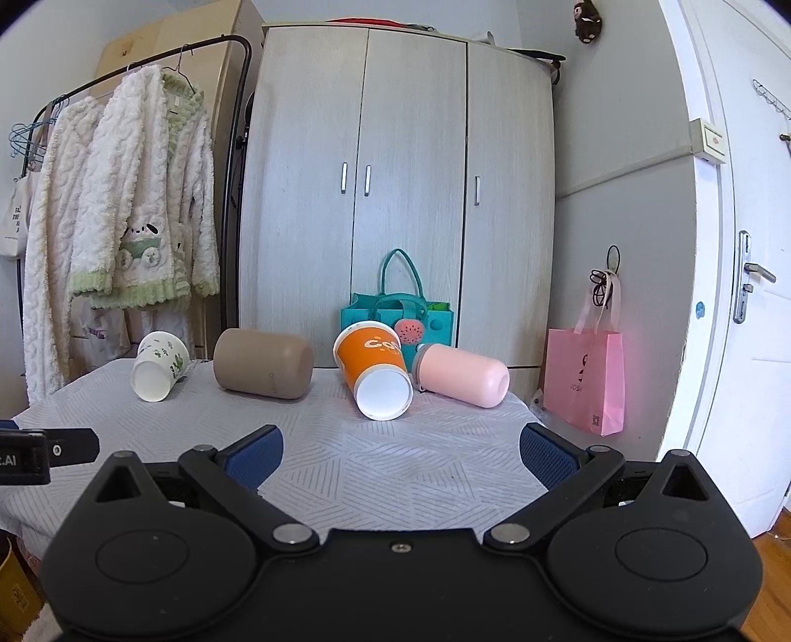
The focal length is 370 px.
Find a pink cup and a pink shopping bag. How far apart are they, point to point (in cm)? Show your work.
Pink cup: pixel (462, 375), depth ≈ 42.5 cm
Pink shopping bag: pixel (585, 388), depth ≈ 87.8 cm
Difference in the image plane ≈ 42.5 cm
Depth difference = 87.8 - 42.5 = 45.3 cm
Distance = sqrt(difference in the image plane^2 + depth difference^2) = sqrt(42.5^2 + 45.3^2) = 62.1 cm
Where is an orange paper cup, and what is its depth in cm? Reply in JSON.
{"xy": [373, 368], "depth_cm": 36.2}
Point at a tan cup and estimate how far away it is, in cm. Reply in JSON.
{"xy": [264, 364], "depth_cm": 37.8}
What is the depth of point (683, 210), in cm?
58.2
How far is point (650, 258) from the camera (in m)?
0.72
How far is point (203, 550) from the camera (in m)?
0.05
